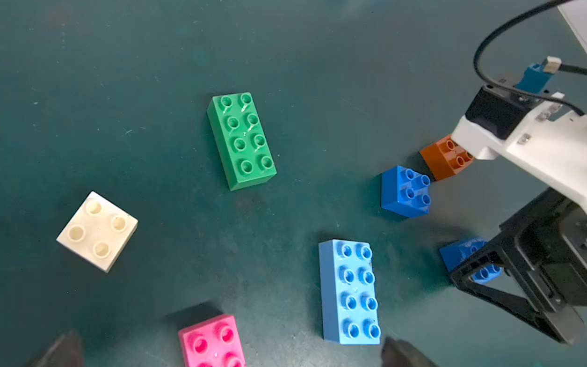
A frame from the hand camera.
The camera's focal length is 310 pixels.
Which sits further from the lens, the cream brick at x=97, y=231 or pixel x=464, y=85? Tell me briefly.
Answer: Pixel x=464, y=85 is the more distant one.
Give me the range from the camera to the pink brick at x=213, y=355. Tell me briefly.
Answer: Roughly 17 cm.
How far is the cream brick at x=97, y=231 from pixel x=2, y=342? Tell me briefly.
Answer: It's about 7 cm.
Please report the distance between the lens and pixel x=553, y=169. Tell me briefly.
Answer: Around 21 cm.
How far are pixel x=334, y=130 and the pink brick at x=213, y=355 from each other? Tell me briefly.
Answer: I get 19 cm.
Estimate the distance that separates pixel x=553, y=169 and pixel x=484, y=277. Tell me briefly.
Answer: Looks like 11 cm.
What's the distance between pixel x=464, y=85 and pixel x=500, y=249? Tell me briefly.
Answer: About 21 cm.
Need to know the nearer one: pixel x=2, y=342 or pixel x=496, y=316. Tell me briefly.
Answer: Going with pixel x=2, y=342.
